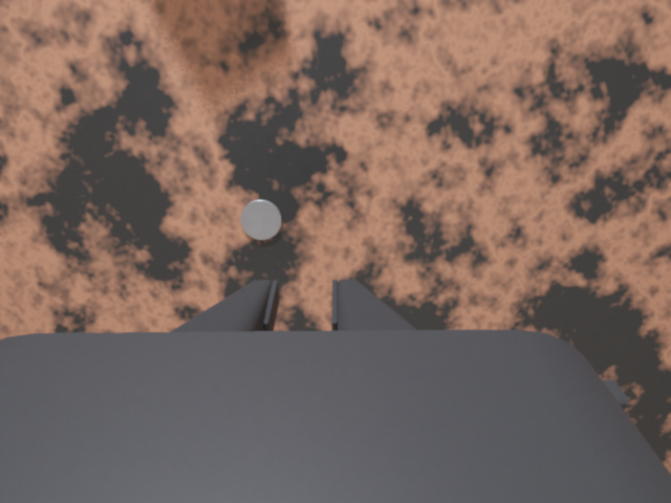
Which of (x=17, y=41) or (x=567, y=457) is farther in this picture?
(x=17, y=41)

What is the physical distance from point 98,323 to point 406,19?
0.781 feet

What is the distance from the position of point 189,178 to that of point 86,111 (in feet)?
0.195

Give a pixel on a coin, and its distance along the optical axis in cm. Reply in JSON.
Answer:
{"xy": [260, 219], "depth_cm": 22.8}

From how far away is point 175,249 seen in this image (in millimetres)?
234

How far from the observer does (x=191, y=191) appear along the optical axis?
0.738 ft

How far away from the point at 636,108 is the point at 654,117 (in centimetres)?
1.2

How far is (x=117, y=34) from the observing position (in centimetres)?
20.3

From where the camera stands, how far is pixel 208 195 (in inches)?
8.90

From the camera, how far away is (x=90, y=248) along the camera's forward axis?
0.233 metres

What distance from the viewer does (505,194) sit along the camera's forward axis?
230 millimetres

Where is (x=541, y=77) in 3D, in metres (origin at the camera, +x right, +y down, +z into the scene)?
(0.106, -0.090, 0.214)

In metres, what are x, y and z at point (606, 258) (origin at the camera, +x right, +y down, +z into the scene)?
(0.158, 0.004, 0.243)

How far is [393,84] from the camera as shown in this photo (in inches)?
8.37

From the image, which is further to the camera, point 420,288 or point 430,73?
point 420,288

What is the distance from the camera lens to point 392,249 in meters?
0.238

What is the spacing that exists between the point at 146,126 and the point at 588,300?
0.884ft
